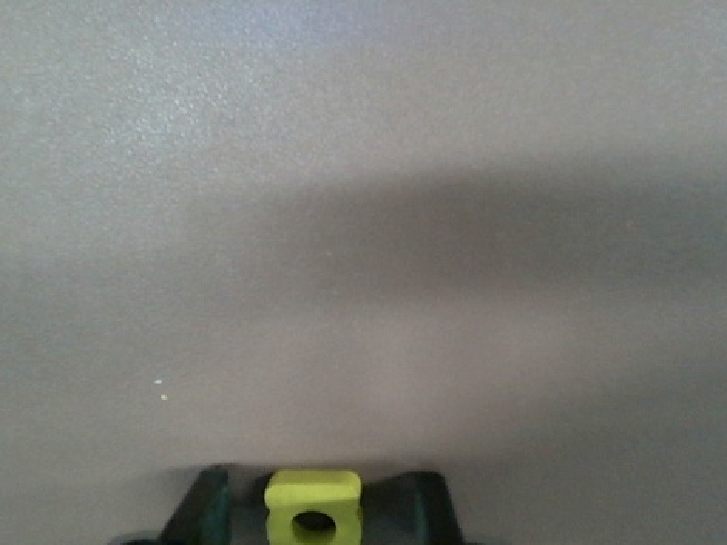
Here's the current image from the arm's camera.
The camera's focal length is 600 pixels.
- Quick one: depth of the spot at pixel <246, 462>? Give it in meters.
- 0.154 m
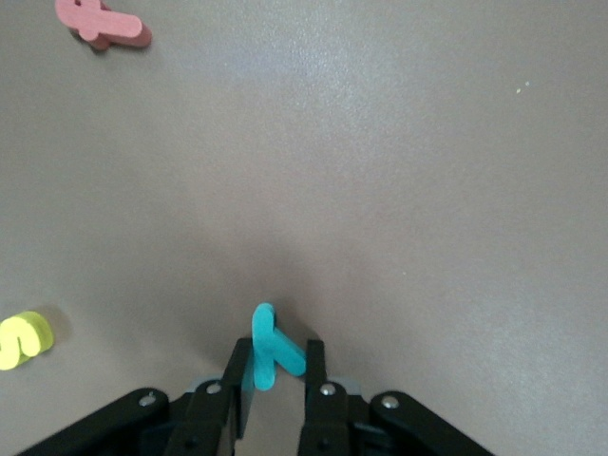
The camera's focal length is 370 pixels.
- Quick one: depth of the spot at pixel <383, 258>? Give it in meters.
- 0.154 m
